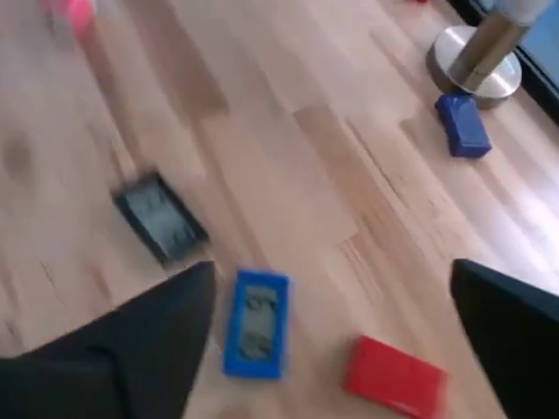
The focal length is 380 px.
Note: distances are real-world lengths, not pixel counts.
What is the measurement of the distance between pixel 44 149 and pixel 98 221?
0.219ft

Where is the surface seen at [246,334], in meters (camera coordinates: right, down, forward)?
(-0.019, 0.074, 0.227)

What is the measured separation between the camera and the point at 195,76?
32.2 centimetres

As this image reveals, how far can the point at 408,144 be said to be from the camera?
0.335m

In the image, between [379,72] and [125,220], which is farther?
[379,72]

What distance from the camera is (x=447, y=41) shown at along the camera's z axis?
382 mm

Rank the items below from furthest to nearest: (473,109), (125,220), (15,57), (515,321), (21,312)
(473,109) → (15,57) → (125,220) → (21,312) → (515,321)

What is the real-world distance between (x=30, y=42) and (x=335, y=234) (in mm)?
278

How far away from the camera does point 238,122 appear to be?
31.0 cm

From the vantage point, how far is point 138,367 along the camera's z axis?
0.067 m

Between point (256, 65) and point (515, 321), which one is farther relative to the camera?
point (256, 65)

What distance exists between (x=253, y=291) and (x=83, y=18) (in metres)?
0.257

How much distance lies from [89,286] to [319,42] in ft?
0.967

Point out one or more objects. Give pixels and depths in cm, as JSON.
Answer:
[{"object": "red block", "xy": [394, 375], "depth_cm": 22.8}]

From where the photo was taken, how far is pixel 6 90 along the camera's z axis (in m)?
0.283

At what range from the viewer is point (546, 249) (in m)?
0.313

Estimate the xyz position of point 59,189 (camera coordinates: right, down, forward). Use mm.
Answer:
(-144, -13, 259)

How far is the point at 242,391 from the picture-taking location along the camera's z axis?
225mm
